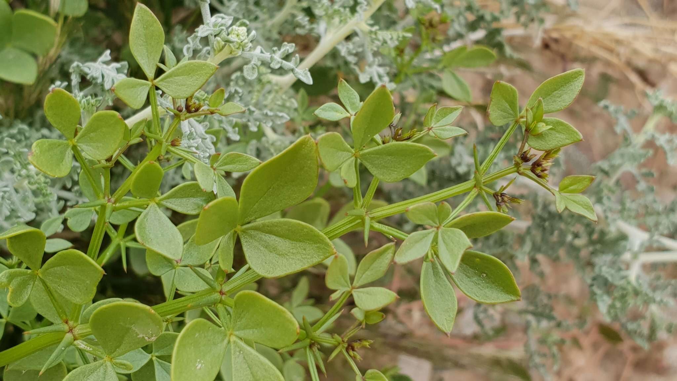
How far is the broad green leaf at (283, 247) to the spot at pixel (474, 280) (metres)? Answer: 0.037 m
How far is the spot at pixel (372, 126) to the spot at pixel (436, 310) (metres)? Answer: 0.036 m
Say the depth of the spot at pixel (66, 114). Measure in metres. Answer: 0.116 m
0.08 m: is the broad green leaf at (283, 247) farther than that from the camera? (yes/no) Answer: yes
